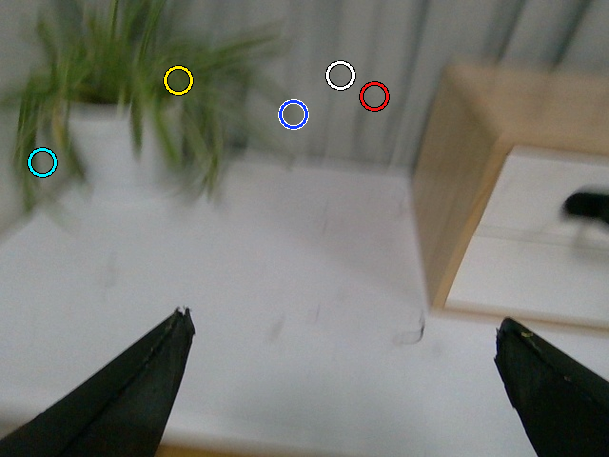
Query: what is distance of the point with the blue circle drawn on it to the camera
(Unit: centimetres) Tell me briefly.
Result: Around 64.8 cm.
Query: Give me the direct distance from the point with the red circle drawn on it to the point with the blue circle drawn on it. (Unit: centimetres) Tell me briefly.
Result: I'd say 13.8 cm.
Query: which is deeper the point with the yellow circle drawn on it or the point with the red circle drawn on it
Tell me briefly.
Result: My answer is the point with the red circle drawn on it.
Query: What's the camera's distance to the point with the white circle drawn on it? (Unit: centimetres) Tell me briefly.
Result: The depth is 59.2 cm.
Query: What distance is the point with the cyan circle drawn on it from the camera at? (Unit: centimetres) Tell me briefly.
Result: Somewhere near 52.7 cm.
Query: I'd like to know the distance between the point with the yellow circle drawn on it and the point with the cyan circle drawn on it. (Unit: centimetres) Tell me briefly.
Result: About 24.3 cm apart.
